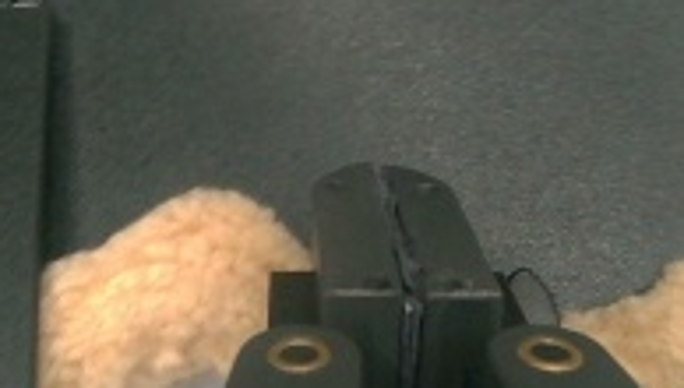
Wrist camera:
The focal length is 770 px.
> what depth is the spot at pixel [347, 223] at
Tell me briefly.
The camera is 8.8 centimeters from the spot at pixel [347, 223].
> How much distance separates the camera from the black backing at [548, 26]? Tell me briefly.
Roughly 13.3 centimeters.
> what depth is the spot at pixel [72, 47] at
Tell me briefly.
Its depth is about 13.0 centimeters.
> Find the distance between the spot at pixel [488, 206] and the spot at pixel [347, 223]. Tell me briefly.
Looks like 2.9 centimeters.
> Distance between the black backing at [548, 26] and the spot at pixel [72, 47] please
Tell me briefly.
I get 8.2 centimeters.
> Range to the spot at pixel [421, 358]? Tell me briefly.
7.6 centimeters or so.
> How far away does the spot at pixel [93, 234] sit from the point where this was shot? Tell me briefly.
The spot at pixel [93, 234] sits about 11.6 centimeters away.
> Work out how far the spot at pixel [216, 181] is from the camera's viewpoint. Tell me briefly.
Depth: 12.1 centimeters.
